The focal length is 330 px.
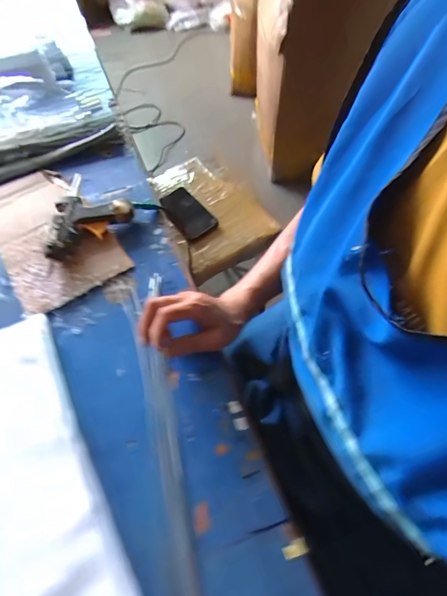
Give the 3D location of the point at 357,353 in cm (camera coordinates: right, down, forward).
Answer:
(9.0, 3.7, 22.2)

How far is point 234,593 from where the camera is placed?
11.06 inches

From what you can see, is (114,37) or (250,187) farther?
(114,37)

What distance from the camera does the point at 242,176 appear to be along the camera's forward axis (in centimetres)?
82.9

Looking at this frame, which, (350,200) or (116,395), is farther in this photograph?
(116,395)

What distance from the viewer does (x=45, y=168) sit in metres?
0.57

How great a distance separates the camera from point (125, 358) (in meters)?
0.39

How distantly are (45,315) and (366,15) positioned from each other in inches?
51.82

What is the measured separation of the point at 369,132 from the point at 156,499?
360 millimetres

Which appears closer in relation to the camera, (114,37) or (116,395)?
(116,395)

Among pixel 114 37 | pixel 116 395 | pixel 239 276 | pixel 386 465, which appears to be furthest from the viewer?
pixel 114 37

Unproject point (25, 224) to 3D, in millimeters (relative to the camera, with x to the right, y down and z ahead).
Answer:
(-298, -111, 498)

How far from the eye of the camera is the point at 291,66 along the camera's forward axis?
1086mm

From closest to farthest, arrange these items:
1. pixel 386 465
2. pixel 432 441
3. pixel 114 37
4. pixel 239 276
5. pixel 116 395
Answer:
pixel 432 441
pixel 386 465
pixel 116 395
pixel 239 276
pixel 114 37

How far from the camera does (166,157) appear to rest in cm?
158.6

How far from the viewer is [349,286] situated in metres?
0.21

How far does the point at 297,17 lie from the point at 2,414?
3.997ft

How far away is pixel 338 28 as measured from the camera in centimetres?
105.0

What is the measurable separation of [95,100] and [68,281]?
0.45 meters

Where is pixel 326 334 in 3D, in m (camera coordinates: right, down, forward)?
(0.075, 0.027, 0.243)

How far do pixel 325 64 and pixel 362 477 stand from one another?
1.29 m

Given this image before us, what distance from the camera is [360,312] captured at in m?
0.21

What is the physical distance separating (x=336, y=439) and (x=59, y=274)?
0.39 m
